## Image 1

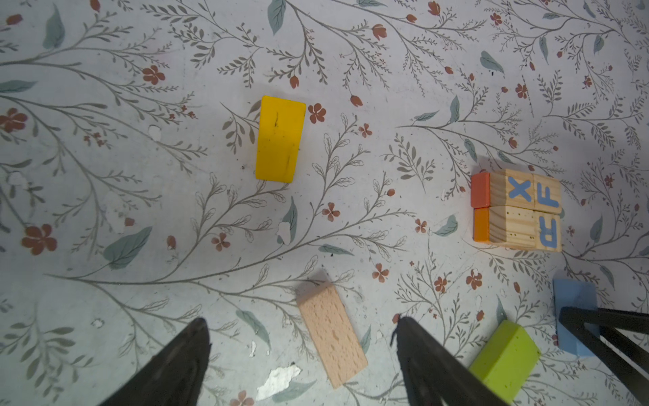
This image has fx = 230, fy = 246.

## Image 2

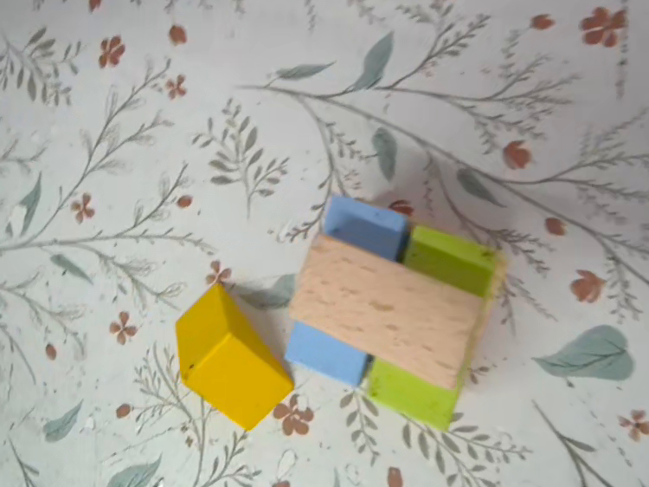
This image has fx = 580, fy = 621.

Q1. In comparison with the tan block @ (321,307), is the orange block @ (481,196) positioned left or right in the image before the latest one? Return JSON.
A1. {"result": "right"}

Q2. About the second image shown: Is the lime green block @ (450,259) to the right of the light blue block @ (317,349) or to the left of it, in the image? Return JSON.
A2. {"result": "right"}

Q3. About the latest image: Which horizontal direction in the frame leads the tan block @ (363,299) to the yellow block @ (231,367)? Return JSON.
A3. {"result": "left"}

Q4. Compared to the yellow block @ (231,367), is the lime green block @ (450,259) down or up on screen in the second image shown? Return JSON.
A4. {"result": "up"}

